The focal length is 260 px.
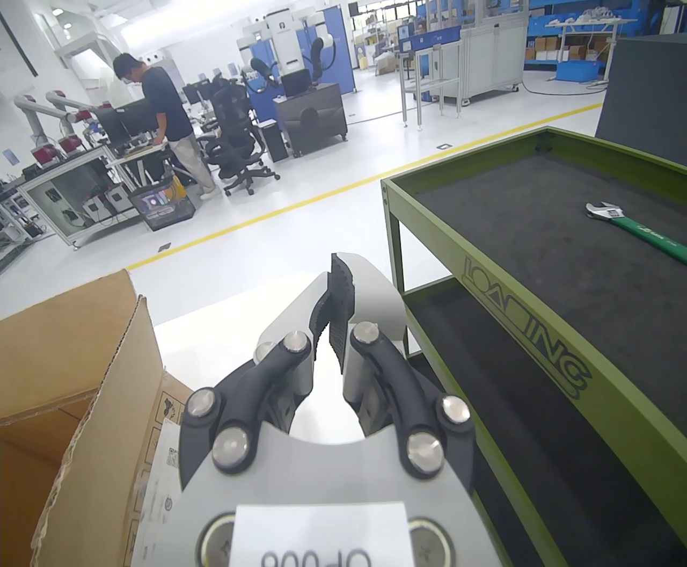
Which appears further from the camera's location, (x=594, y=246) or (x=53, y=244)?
(x=53, y=244)

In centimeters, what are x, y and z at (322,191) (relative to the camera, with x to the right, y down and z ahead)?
(-6.4, -66.8, 195.9)

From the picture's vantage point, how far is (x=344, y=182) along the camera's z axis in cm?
198.9

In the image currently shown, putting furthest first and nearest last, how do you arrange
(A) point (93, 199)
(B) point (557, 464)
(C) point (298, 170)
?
(A) point (93, 199)
(C) point (298, 170)
(B) point (557, 464)

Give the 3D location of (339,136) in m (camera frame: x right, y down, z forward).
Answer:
(0.103, -1.590, 2.806)

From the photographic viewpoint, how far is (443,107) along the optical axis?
9.038ft

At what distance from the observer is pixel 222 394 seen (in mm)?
74

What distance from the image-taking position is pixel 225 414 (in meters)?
0.065

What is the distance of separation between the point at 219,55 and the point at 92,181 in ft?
8.902

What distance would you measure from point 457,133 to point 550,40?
239.0 cm

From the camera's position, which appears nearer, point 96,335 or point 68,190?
point 96,335

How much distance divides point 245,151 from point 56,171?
2.008m

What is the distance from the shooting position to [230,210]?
212.8 cm

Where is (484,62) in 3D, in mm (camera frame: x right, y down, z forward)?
(1690, -2364, 2550)

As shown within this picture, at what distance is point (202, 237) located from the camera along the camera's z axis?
1.899 metres

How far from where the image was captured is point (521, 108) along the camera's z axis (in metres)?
2.268

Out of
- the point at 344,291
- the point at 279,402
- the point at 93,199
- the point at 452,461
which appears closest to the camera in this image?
the point at 452,461

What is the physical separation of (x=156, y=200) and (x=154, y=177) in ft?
1.655

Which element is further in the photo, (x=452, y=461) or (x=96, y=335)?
(x=96, y=335)

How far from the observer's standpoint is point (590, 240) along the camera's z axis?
27.0cm

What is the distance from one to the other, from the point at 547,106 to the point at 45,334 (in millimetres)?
3523

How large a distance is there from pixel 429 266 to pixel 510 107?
2374 mm

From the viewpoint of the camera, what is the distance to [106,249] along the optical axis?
85.59 inches
